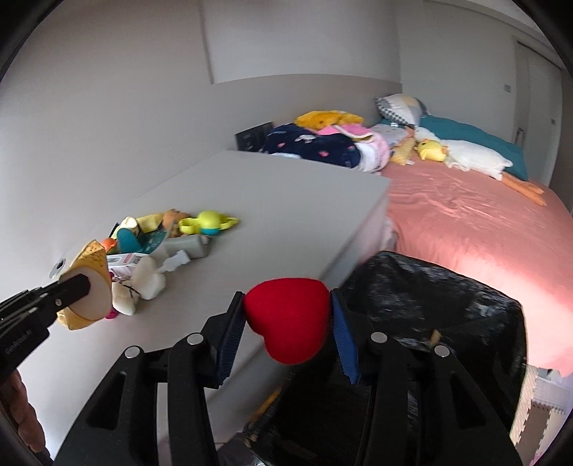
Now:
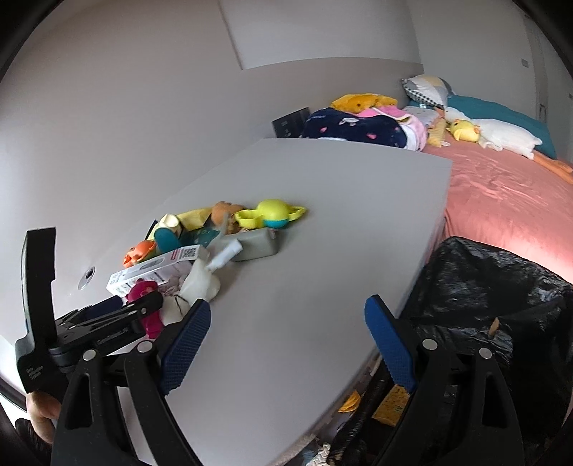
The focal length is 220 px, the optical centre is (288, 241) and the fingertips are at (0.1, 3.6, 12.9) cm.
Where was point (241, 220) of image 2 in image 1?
[182, 226]
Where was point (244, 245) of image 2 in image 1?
[180, 248]
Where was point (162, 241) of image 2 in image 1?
[122, 239]
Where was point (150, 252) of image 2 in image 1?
[112, 249]
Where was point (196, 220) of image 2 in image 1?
[151, 223]
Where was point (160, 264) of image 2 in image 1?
[117, 262]
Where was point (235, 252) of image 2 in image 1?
[173, 252]
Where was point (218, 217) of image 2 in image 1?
[167, 222]
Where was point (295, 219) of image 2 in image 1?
[226, 228]
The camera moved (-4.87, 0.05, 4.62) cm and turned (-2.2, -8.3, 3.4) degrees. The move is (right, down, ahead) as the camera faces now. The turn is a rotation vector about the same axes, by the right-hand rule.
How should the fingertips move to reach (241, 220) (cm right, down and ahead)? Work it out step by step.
In image 1: (182, 226)
Lens distortion: too large to triangulate
Estimated depth: about 23.1 cm
Right of the camera = (x - centre x) * depth / focal length = (241 - 288) * 23.1 / 220 = -4.9 cm
Down from the camera = (y - centre y) * depth / focal length = (220 - 241) * 23.1 / 220 = -2.2 cm
From the fingertips = (right, down, depth) - fingertips = (-4.9, -2.2, 23.1) - (0.1, 3.6, 12.9) = (-5.0, -5.8, 10.2) cm
Between the fingers? no
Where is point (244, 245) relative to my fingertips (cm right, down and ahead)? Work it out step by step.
In image 1: (180, 248)
Lens distortion: too large to triangulate
Estimated depth: about 21.5 cm
Right of the camera = (x - centre x) * depth / focal length = (244 - 288) * 21.5 / 220 = -4.3 cm
Down from the camera = (y - centre y) * depth / focal length = (245 - 241) * 21.5 / 220 = 0.4 cm
From the fingertips = (right, down, depth) - fingertips = (-4.3, 0.4, 21.5) - (0.1, 3.6, 12.9) = (-4.4, -3.2, 8.6) cm
Between the fingers? no
